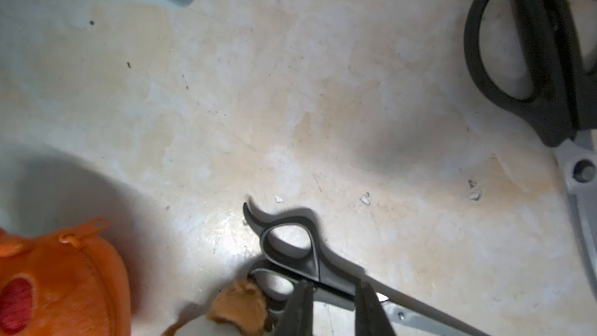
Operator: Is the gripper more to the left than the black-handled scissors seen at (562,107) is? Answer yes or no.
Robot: yes
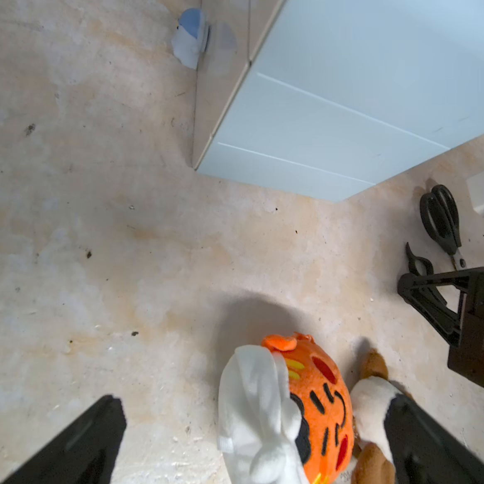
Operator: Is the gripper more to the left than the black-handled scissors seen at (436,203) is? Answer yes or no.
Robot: yes
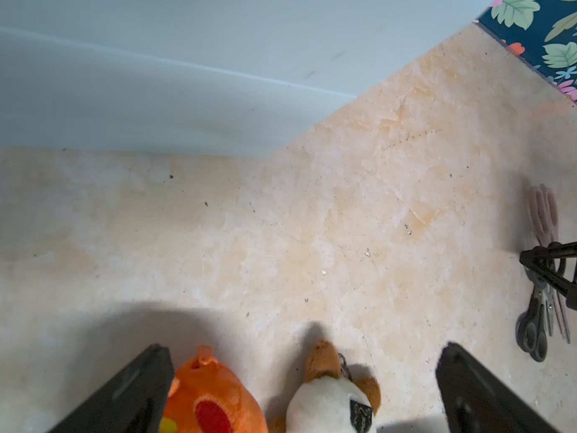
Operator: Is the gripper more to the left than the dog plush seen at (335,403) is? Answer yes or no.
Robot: yes
